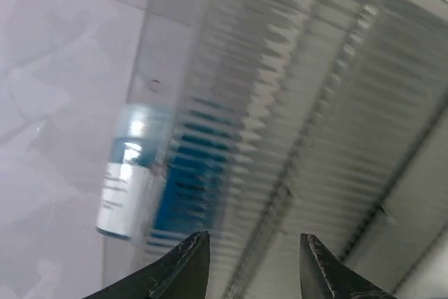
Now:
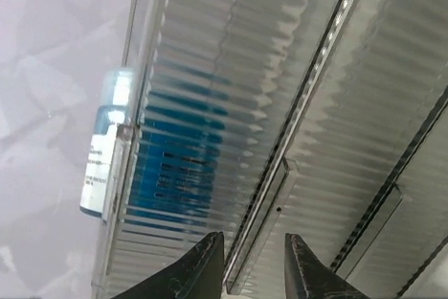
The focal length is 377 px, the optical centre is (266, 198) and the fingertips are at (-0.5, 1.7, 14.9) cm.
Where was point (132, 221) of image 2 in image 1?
[152, 243]
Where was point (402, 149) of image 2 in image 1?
[386, 179]
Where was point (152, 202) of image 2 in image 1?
[165, 225]
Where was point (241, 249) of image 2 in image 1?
[246, 266]
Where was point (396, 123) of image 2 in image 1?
[381, 157]
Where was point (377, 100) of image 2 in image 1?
[366, 139]
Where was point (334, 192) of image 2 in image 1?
[329, 215]
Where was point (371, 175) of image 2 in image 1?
[360, 201]
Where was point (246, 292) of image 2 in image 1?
out of view
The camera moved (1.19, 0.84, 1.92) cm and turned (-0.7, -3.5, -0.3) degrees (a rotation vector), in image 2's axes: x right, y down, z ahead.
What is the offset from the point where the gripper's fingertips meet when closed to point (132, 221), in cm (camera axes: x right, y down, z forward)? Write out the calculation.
Match in image 1: (152, 243)
Lens distortion: small
Corrected for the turn = (152, 243) rotated by (0.7, 3.5, 0.3) degrees = (177, 237)
Parallax in x = 177 − 132 = 45 px
Pixels from centre = 177 − 266 = -89 px
Depth = (focal length × move right − pixels from centre × move ahead) ÷ parallax = (377 × 1.19 − (-89) × 1.92) ÷ 45 = (448.63 − (-170.88)) ÷ 45 = 619.51 ÷ 45 = 13.8 cm
Right of the camera = (x − centre x) × depth ÷ focal length = (132 − 266) × 13.8 ÷ 377 = -4.9 cm
Down from the camera = (y − centre y) × depth ÷ focal length = (221 − 198) × 13.8 ÷ 377 = 0.8 cm
From the fingertips = (right, down, depth) − fingertips = (-4.9, 0.8, 13.8) − (-0.5, 1.7, 14.9) = (-4.4, -0.9, -1.1) cm
Between the fingers? maybe
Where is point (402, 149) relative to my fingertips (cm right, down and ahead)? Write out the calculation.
Match in image 1: (386, 179)
Lens distortion: small
Corrected for the turn = (386, 179) rotated by (0.7, 3.5, 0.3) degrees = (412, 175)
Parallax in y = 175 − 149 = 26 px
Pixels from centre = 175 − 198 = -23 px
Depth = (focal length × move down − pixels from centre × move ahead) ÷ parallax = (377 × 0.84 − (-23) × 1.92) ÷ 26 = (316.68 − (-44.16)) ÷ 26 = 360.84 ÷ 26 = 13.9 cm
Right of the camera = (x − centre x) × depth ÷ focal length = (402 − 266) × 13.9 ÷ 377 = 5.0 cm
Down from the camera = (y − centre y) × depth ÷ focal length = (149 − 198) × 13.9 ÷ 377 = -1.8 cm
From the fingertips = (right, down, depth) − fingertips = (5.0, -1.8, 13.9) − (-0.5, 1.7, 14.9) = (5.5, -3.5, -1.0) cm
Between the fingers? no
